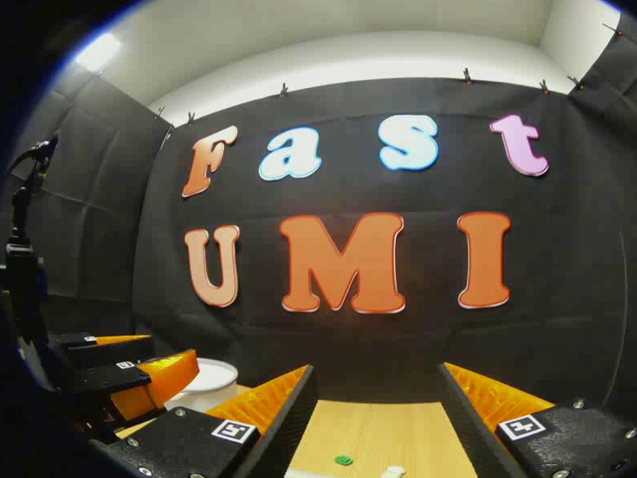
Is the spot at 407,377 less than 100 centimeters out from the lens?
yes
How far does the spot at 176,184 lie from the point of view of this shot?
about 83.4 centimeters
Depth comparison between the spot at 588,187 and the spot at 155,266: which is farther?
the spot at 155,266
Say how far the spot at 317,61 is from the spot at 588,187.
about 113.6 centimeters
